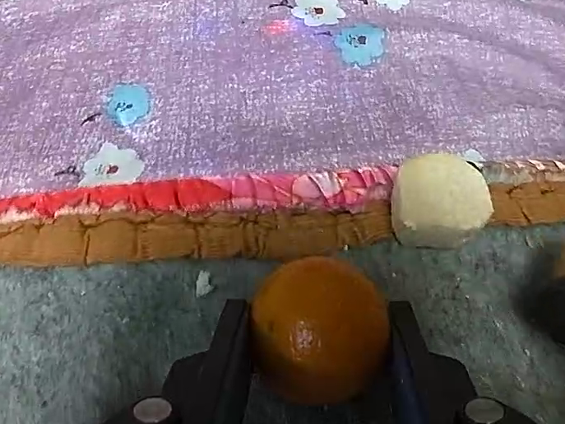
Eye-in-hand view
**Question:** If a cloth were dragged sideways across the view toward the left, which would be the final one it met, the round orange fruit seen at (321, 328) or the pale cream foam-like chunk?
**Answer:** the round orange fruit

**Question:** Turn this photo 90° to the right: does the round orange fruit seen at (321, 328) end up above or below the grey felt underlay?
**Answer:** below

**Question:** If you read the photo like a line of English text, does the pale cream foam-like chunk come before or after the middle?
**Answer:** after

